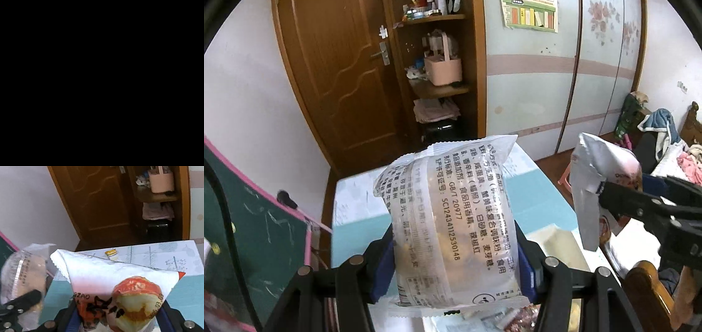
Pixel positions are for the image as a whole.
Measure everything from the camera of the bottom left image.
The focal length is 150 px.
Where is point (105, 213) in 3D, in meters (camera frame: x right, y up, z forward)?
(0.031, 0.426, 1.687)

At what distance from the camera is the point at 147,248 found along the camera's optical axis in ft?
2.01

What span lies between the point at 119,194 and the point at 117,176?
0.21 m

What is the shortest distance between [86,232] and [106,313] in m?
1.87

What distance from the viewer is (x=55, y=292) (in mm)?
593

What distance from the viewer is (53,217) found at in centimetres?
151.7

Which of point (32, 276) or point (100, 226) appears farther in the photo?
point (100, 226)

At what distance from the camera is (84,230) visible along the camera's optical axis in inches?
75.83

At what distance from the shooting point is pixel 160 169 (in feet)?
2.69

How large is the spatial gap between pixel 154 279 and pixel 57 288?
1.922ft

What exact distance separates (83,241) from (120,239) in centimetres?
53.9

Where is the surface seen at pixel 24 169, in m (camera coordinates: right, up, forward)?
(-0.757, 0.756, 1.085)

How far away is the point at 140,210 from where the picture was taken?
4.916 feet

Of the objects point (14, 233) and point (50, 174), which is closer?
point (14, 233)

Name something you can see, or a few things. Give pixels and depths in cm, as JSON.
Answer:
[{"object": "table", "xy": [190, 281], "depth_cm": 41.6}]

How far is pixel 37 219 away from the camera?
51.04 inches

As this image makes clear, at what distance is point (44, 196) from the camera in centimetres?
137.7

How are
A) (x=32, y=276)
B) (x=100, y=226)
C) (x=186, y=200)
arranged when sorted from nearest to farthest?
(x=32, y=276) < (x=186, y=200) < (x=100, y=226)
